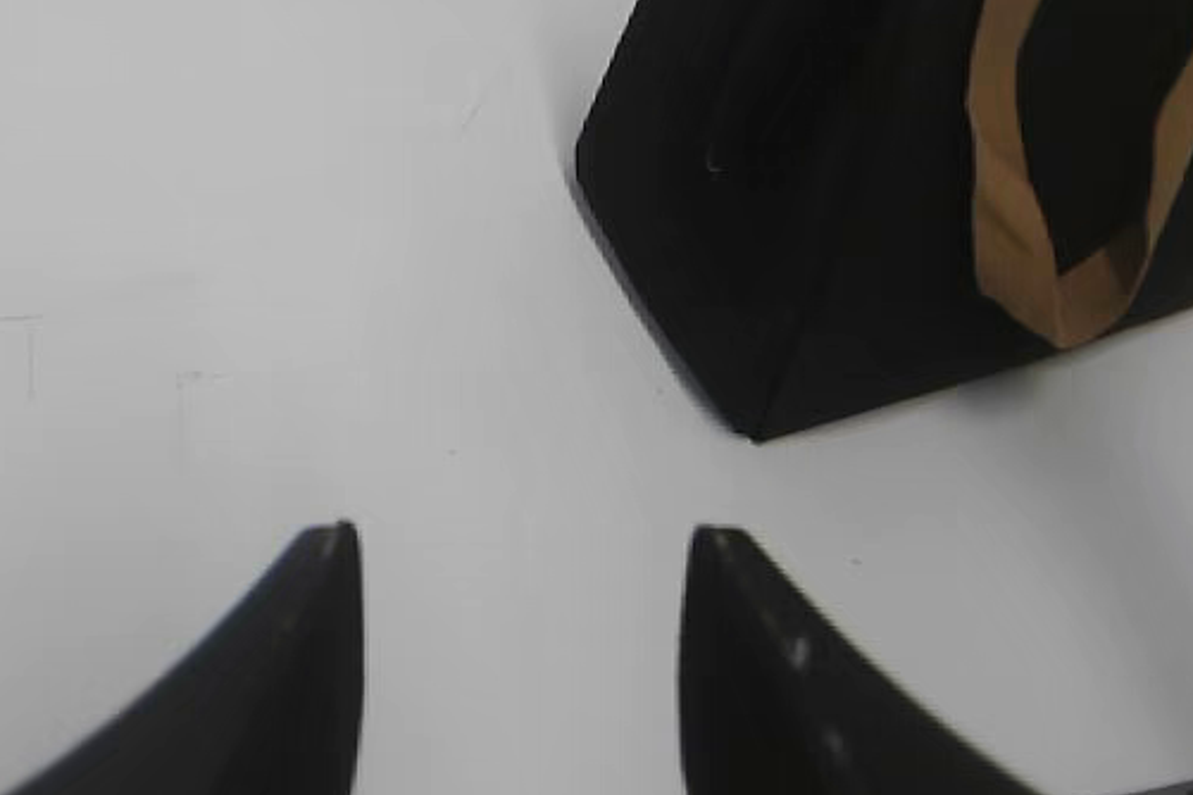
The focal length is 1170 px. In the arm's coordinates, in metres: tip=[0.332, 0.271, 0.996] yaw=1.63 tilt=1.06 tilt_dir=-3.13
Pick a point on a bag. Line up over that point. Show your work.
Bag: pixel (858, 146)
Spot straight below the gripper: below the image
Error right in the image: about 0.110 m
Error up in the image: about 0.207 m
Image right, in the arm's axes = (cos(yaw), sin(yaw)) = (cos(1.63), sin(1.63)) = (-0.059, 0.998)
Image up, in the arm's axes = (-sin(yaw), cos(yaw)) = (-0.998, -0.059)
Move = error right * image right + error up * image up = 0.110 * (-0.059, 0.998) + 0.207 * (-0.998, -0.059) = (-0.213, 0.098) m
Target = tip + move = (0.332, 0.271) + (-0.213, 0.098) = (0.119, 0.369) m
Length of the move = sqrt((-0.213)^2 + 0.098^2) = 0.234 m
Lined up before the move (within 0.02 m)? 0.234 >= 0.02, so no
